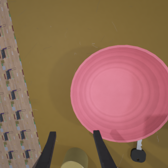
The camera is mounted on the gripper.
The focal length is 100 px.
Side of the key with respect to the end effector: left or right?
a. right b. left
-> a.
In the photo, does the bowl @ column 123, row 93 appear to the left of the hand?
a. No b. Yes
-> a.
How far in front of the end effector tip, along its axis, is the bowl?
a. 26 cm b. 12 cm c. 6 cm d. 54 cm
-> c.
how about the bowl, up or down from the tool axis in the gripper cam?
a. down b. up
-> b.
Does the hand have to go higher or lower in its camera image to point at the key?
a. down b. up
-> a.
